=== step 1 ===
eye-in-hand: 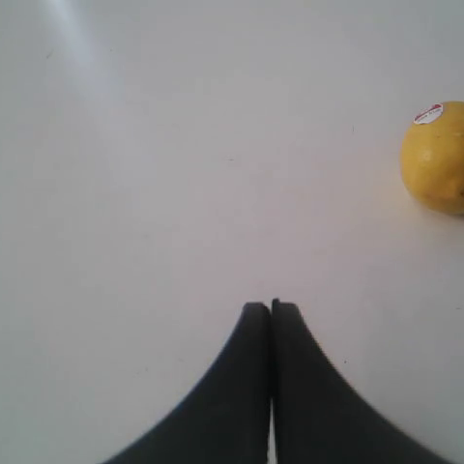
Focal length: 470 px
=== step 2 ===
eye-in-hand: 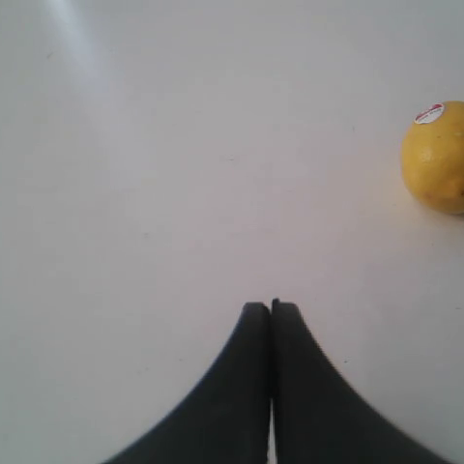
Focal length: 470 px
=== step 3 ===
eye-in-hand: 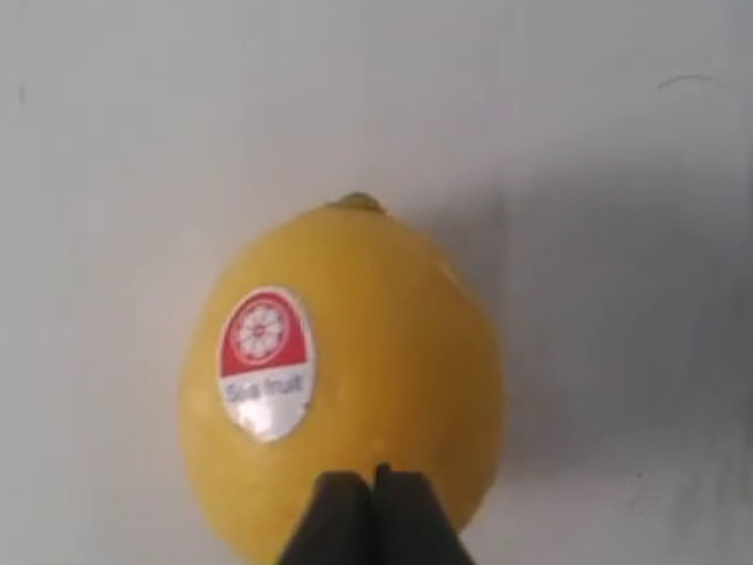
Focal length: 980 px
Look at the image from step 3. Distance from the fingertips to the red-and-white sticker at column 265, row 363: 4 cm.
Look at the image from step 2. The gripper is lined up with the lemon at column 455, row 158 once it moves 9 cm right and 1 cm up.
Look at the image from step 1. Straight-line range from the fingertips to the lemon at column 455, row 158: 16 cm.
